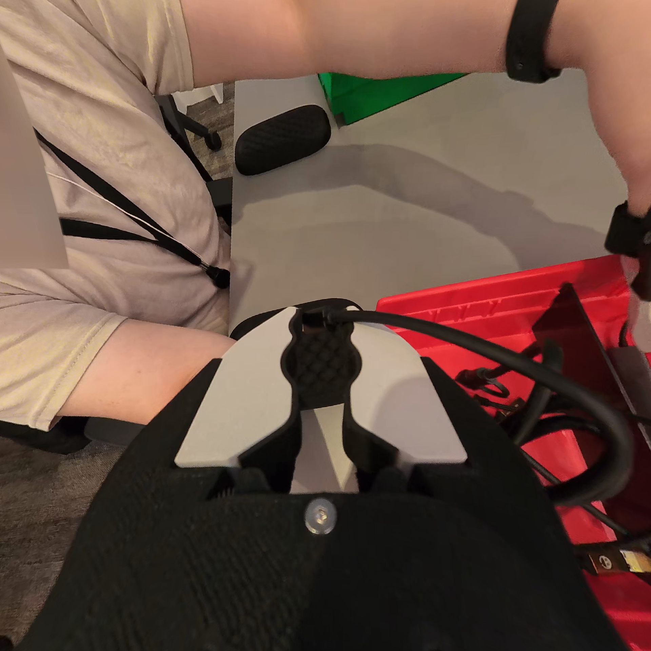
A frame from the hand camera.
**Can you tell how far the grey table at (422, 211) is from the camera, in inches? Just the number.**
14.4

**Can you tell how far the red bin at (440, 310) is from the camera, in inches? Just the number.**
8.9

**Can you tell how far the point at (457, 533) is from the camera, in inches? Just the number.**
1.9

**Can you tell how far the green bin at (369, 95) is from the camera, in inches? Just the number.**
17.5

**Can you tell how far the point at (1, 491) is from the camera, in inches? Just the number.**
48.1

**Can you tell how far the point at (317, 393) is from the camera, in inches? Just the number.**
11.4

